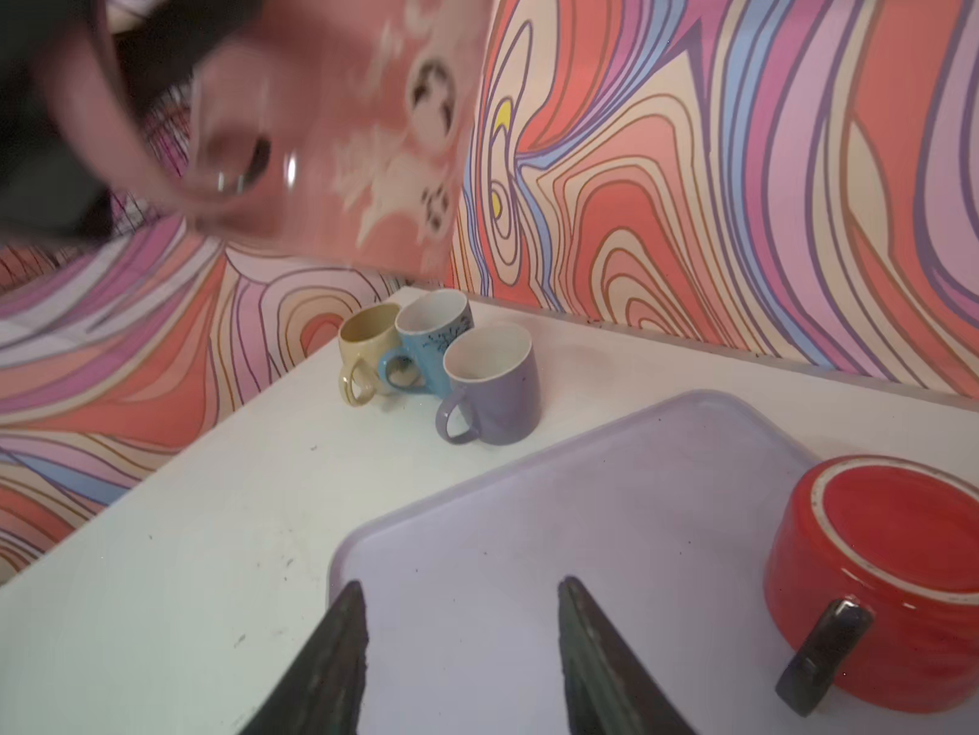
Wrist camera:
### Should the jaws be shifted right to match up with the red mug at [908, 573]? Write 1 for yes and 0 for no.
1

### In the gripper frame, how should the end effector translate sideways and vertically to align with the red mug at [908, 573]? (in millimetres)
196 mm right, 65 mm down.

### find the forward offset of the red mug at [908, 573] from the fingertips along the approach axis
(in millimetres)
56 mm forward.

